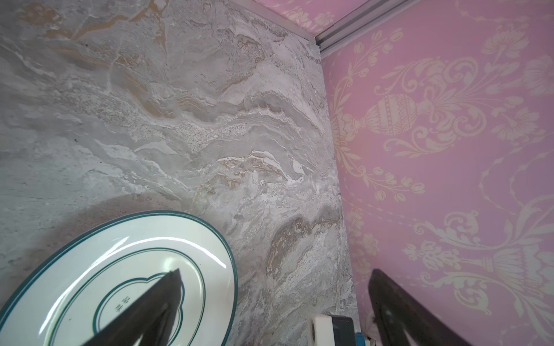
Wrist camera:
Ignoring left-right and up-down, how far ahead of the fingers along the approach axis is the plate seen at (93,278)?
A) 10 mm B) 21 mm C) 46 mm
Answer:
C
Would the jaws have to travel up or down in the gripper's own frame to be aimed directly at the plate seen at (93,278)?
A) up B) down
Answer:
B
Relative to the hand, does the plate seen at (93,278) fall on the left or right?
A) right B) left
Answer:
B
